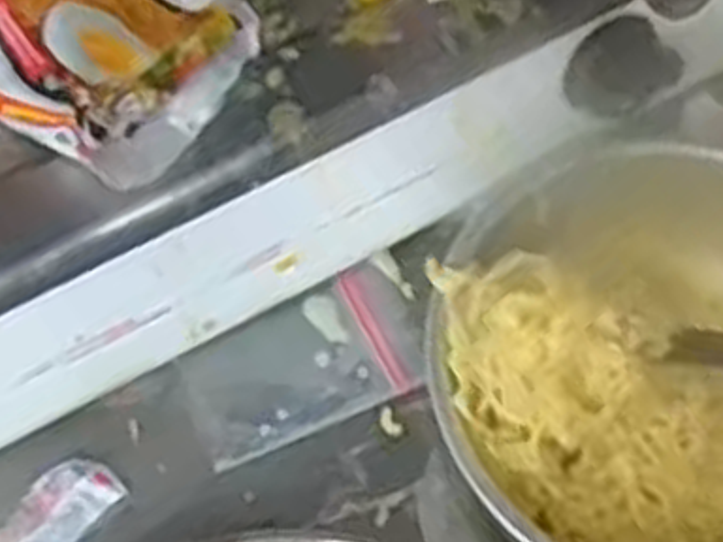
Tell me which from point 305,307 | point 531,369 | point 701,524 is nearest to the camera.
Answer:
point 531,369

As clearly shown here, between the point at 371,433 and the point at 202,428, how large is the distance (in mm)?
73

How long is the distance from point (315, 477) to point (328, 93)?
163 millimetres

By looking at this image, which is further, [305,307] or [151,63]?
[305,307]

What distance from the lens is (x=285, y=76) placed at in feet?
1.794

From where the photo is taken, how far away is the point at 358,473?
1.950ft

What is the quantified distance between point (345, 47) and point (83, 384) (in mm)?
167

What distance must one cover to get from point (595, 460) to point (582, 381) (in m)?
0.060

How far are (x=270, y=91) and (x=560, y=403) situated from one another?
0.531 ft

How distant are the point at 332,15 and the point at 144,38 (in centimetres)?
7.8

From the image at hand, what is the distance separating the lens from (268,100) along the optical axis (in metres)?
0.544

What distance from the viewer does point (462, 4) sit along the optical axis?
557 millimetres

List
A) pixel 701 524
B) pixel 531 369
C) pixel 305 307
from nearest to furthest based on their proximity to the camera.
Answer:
pixel 531 369 → pixel 701 524 → pixel 305 307

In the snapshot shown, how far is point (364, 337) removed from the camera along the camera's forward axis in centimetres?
61.8

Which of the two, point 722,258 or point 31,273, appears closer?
point 31,273

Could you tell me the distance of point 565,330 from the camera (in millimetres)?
499

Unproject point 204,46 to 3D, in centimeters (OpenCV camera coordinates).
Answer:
(-5.7, -8.1, 51.9)

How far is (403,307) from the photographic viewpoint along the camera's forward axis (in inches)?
24.42

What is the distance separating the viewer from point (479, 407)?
0.527m

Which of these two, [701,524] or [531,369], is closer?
[531,369]

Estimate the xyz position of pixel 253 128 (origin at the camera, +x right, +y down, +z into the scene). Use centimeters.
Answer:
(-4.1, -5.3, 53.9)

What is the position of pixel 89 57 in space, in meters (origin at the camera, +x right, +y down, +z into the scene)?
(-0.095, -0.075, 0.504)

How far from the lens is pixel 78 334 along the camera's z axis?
1.807 ft
